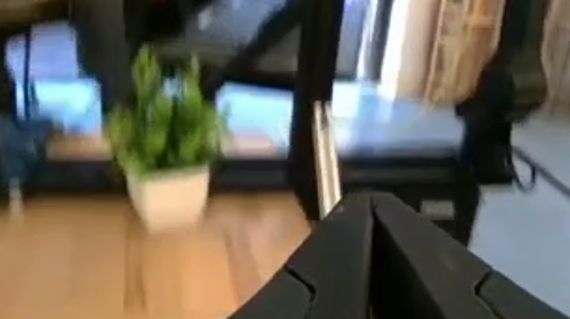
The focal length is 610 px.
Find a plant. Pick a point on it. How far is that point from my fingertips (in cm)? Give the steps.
Where the fingertips would meet: at (364, 220), depth ≈ 11.0 cm
Plant: at (163, 127), depth ≈ 56.9 cm
Forward = object depth - fingertip depth = 56.9 - 11.0 = 45.9 cm
Right of the fingertips ≈ -14.6 cm
Down from the fingertips ≈ -0.7 cm
Straight-line distance = √(forward² + right² + down²) = √(45.9² + (-14.6)² + (-0.7)²) = 48.2 cm
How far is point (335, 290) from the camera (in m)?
0.069
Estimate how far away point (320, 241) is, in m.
0.084
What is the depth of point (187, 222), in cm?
62.8
